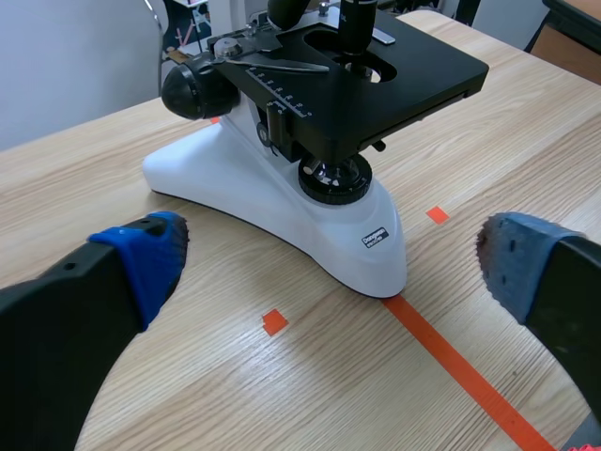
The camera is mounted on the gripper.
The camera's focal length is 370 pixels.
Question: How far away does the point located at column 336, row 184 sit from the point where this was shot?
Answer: The point located at column 336, row 184 is at a depth of 12.2 inches.

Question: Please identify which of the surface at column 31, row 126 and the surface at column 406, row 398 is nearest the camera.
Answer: Out of the surface at column 31, row 126 and the surface at column 406, row 398, closest to the camera is the surface at column 406, row 398.

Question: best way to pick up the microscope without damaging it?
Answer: Hold the arm and support the base.

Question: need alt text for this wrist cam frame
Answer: A white and black microscope stands on a light wood-grain table marked with orange tape, with blue-tipped gripper fingers on either side.

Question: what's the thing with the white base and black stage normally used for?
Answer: It's a microscope, used to view tiny specimens magnified.

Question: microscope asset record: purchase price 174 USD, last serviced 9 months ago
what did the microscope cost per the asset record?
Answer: The record lists its purchase price as 174 USD.

